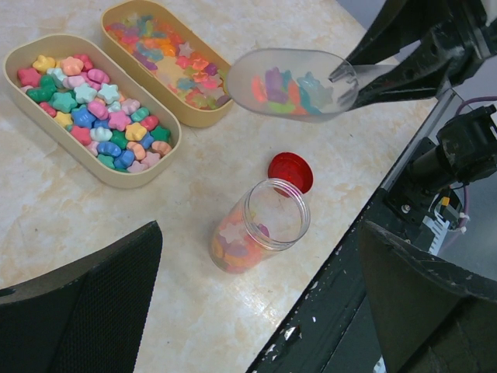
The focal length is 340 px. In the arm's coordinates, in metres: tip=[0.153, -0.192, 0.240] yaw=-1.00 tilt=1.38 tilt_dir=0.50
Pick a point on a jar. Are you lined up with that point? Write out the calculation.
Jar: at (264, 225)
Spot straight below the gripper: (175, 307)
Offset right in the image ≈ 0.053 m
Offset up in the image ≈ 0.057 m
Image right, in the arm's axes = (cos(yaw), sin(yaw)) = (cos(-1.00), sin(-1.00)) = (0.540, -0.841)
Image up, in the arm's axes = (-sin(yaw), cos(yaw)) = (0.841, 0.540)
Move = offset right × image right + offset up × image up = 0.053 × (0.540, -0.841) + 0.057 × (0.841, 0.540) = (0.077, -0.014) m
New position = tip + move = (0.153, -0.192) + (0.077, -0.014) = (0.230, -0.206) m
Distance to move = √(0.077² + (-0.014)²) = 0.078 m
Lined up (within 0.02 m)? 0.078 ≥ 0.02, so no
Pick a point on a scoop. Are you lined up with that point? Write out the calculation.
Scoop: at (298, 85)
Spot straight below the gripper: (175, 307)
Offset right in the image ≈ 0.045 m
Offset up in the image ≈ 0.137 m
Image right, in the arm's axes = (cos(yaw), sin(yaw)) = (cos(-1.00), sin(-1.00)) = (0.540, -0.841)
Image up, in the arm's axes = (-sin(yaw), cos(yaw)) = (0.841, 0.540)
Move = offset right × image right + offset up × image up = 0.045 × (0.540, -0.841) + 0.137 × (0.841, 0.540) = (0.140, 0.036) m
New position = tip + move = (0.153, -0.192) + (0.140, 0.036) = (0.293, -0.156) m
Distance to move = √(0.140² + 0.036²) = 0.145 m
Lined up (within 0.02 m)? 0.145 ≥ 0.02, so no
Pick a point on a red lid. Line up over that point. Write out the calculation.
Red lid: at (289, 169)
Spot straight below the gripper: (175, 307)
Offset right in the image ≈ 0.132 m
Offset up in the image ≈ 0.190 m
Image right, in the arm's axes = (cos(yaw), sin(yaw)) = (cos(-1.00), sin(-1.00)) = (0.540, -0.841)
Image up, in the arm's axes = (-sin(yaw), cos(yaw)) = (0.841, 0.540)
Move = offset right × image right + offset up × image up = 0.132 × (0.540, -0.841) + 0.190 × (0.841, 0.540) = (0.231, -0.008) m
New position = tip + move = (0.153, -0.192) + (0.231, -0.008) = (0.384, -0.200) m
Distance to move = √(0.231² + (-0.008)²) = 0.231 m
Lined up before moving (within 0.02 m)? 0.231 ≥ 0.02, so no
